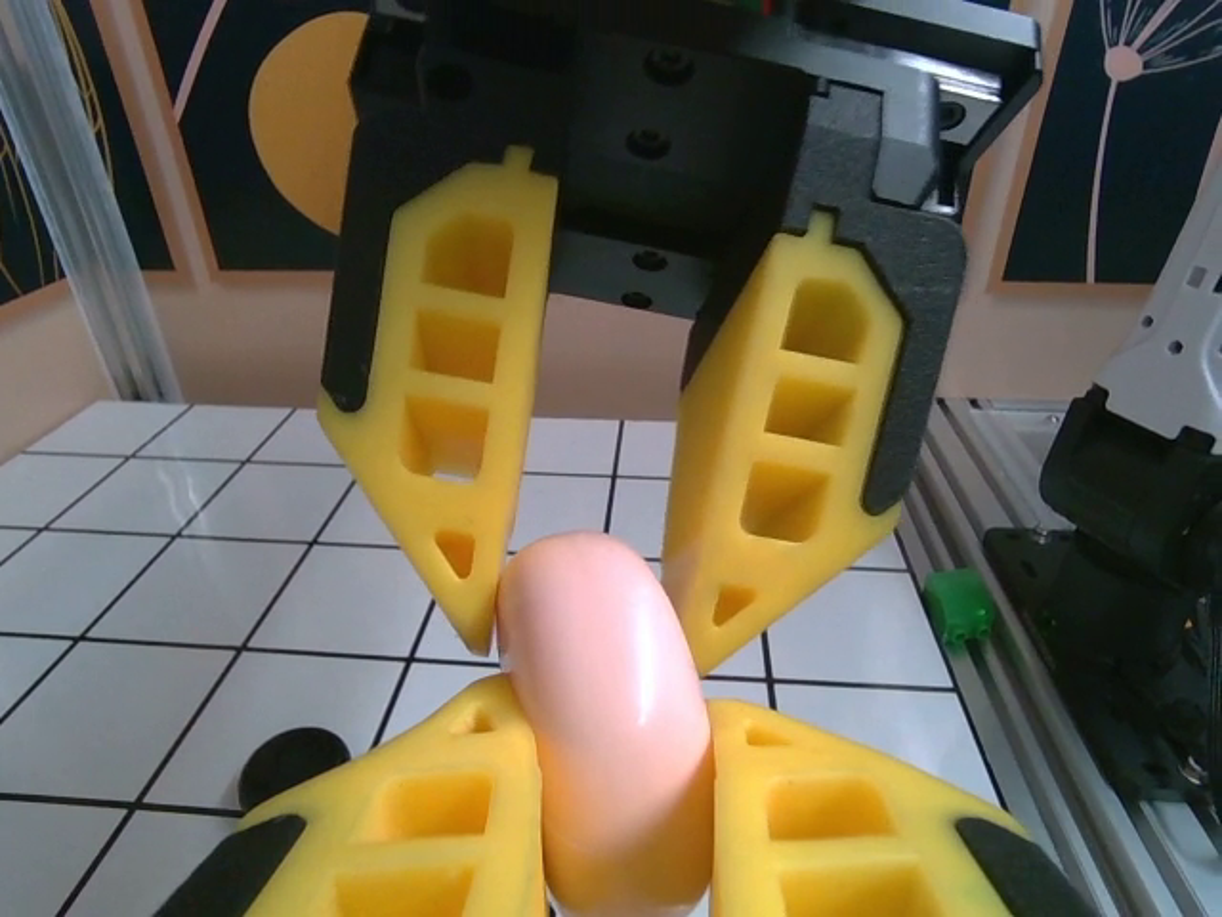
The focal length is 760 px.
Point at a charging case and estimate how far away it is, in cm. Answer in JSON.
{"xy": [608, 726], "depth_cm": 7.6}
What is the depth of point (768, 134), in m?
0.110
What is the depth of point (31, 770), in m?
0.364
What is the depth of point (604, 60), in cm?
10.1
